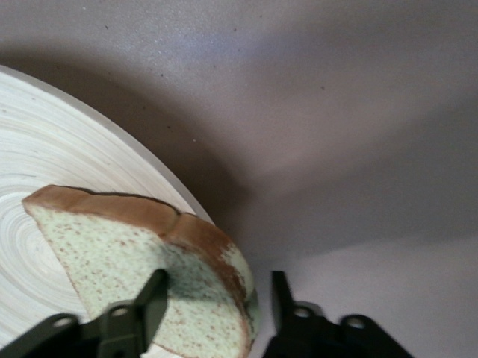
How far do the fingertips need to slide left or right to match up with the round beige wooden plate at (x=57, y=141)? Left: 8.7 centimeters.
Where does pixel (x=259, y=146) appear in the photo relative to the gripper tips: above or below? Above.
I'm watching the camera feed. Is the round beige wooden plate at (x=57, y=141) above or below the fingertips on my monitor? Above.
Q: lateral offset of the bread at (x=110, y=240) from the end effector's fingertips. Left: 6.0 centimeters.
